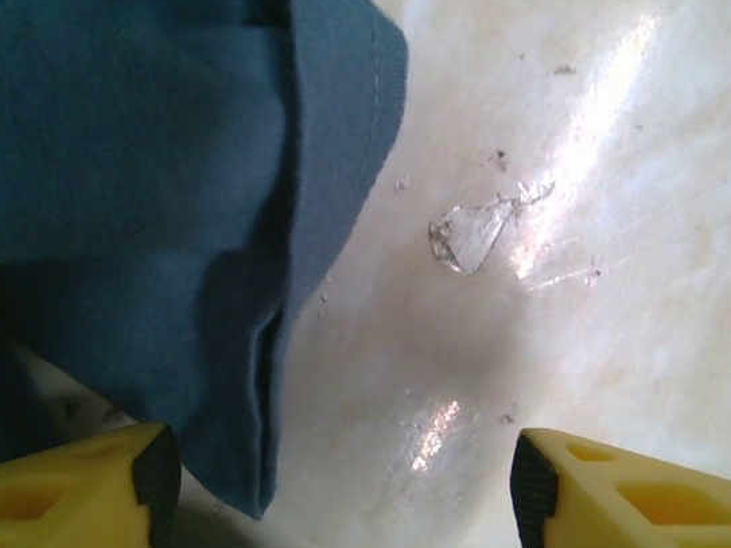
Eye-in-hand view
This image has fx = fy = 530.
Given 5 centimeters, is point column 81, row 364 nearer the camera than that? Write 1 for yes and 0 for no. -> 0
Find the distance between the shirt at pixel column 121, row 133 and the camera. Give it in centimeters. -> 6.5 centimeters
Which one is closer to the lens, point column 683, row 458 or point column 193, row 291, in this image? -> point column 193, row 291
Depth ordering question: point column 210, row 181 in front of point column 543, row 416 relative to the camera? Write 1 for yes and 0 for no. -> 1
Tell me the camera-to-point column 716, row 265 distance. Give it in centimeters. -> 10.9 centimeters
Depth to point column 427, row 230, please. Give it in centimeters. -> 10.2 centimeters
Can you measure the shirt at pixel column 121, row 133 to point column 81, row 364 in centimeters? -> 5.5 centimeters
